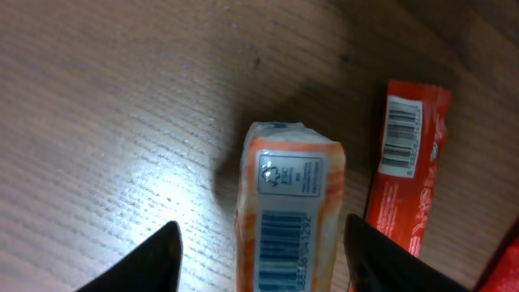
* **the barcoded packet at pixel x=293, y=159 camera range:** 72 millimetres
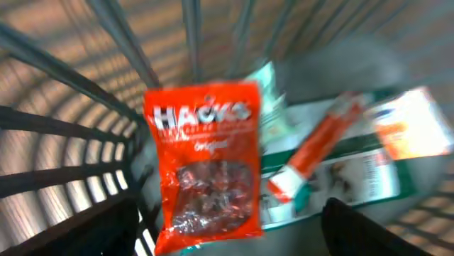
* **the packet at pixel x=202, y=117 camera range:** 206 millimetres
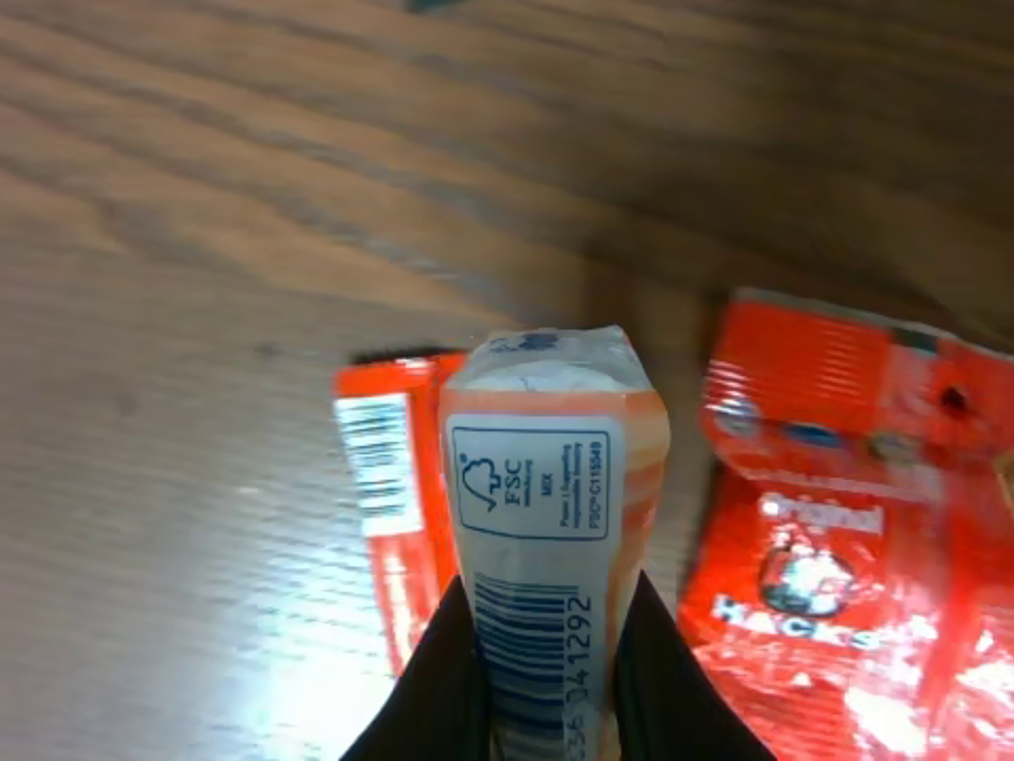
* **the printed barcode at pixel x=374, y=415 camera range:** 162 millimetres
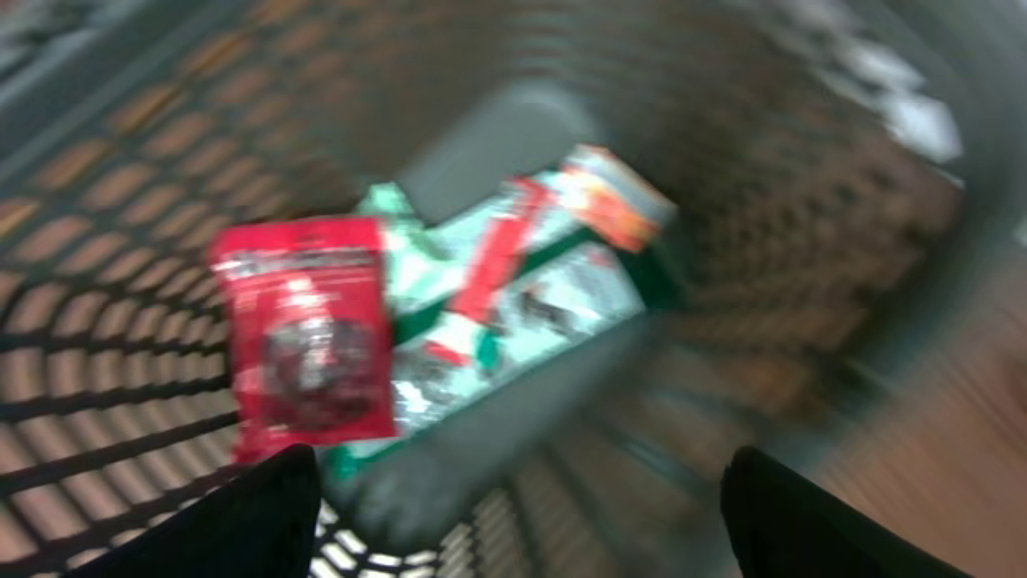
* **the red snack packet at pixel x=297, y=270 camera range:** 347 millimetres
